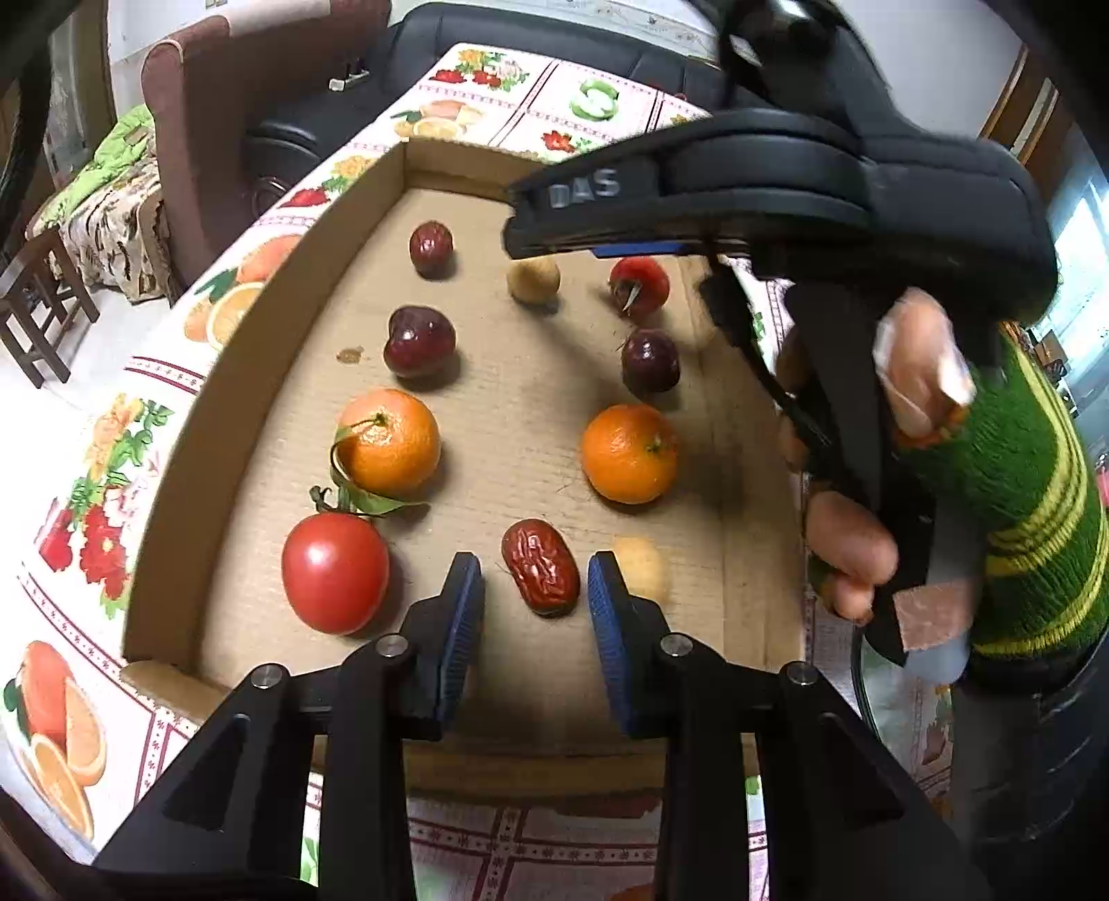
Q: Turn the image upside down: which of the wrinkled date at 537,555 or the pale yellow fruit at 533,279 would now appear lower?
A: the pale yellow fruit
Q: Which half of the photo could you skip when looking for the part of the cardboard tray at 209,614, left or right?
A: right
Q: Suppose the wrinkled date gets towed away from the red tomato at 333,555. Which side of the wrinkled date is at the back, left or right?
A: left
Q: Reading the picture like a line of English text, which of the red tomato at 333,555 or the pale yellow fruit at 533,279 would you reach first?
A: the red tomato
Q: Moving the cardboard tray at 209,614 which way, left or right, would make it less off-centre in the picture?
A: right
